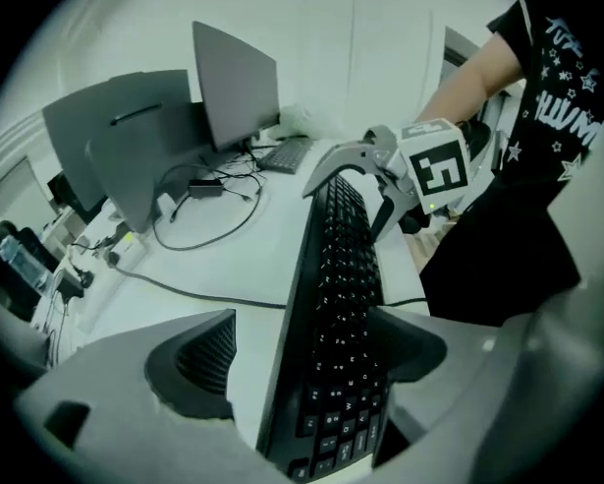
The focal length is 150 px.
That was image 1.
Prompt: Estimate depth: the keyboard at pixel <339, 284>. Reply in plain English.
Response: About 5.7 inches from the camera.

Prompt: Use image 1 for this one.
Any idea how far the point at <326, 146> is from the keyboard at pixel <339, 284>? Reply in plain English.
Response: approx 31.8 inches

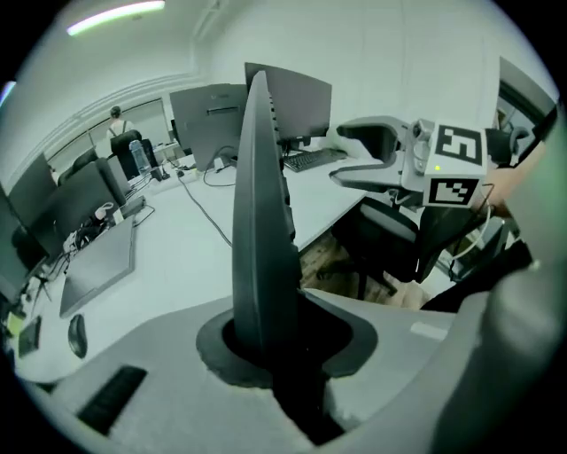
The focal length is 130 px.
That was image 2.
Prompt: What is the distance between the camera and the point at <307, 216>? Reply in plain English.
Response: That's 14.1 inches.

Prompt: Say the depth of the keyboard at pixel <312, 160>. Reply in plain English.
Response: Maybe 25.6 inches.

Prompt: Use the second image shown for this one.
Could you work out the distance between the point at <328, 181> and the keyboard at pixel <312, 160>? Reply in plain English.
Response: The distance is about 7.9 inches.

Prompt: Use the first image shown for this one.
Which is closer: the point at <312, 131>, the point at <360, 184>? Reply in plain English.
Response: The point at <360, 184>, it seems.

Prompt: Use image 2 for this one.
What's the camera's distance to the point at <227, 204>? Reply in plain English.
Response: Its depth is about 15.4 inches.

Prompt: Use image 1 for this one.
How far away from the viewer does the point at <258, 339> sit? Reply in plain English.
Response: Looks like 6.4 inches.

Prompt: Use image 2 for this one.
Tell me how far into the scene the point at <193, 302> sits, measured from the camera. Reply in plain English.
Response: It's roughly 7.3 inches from the lens.

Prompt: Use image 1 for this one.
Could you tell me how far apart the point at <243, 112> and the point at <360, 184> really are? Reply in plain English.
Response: 18.6 inches

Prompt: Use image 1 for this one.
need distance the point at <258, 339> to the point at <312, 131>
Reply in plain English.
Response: ~39.9 inches

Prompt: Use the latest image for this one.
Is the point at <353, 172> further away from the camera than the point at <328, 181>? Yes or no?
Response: no

